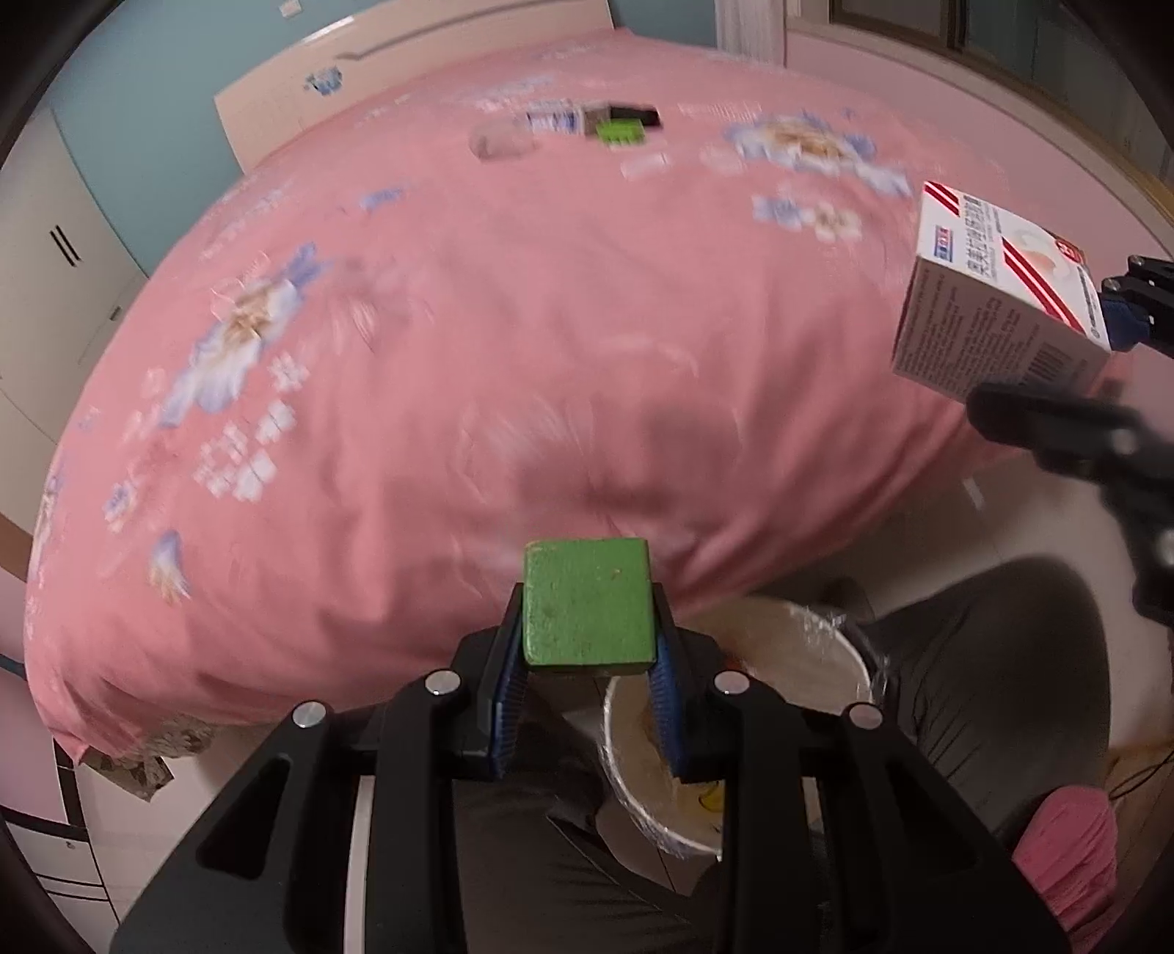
Prompt: Looking at the green block at (588, 591), how wide is it? I need it in centimetres. Round it.
Response: About 3 centimetres, judging by the image.

Prompt: From the camera's point of view, which is nearer: the pink flowered bedspread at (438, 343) or the green block at (588, 591)?
Response: The green block is closer to the camera.

